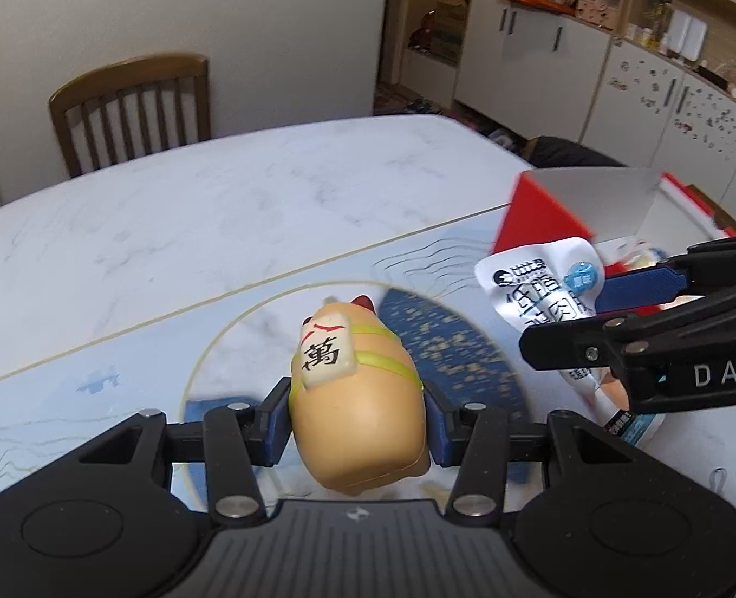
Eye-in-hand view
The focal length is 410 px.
Input: What's the length of the vector from the surface at (280, 491) to the surface at (461, 175)?
Output: about 44 cm
Input: Find the distance between the surface at (529, 281) and the camera.
Output: about 18 cm
Input: Find the distance between the surface at (64, 18) and the camera.
Output: about 60 cm
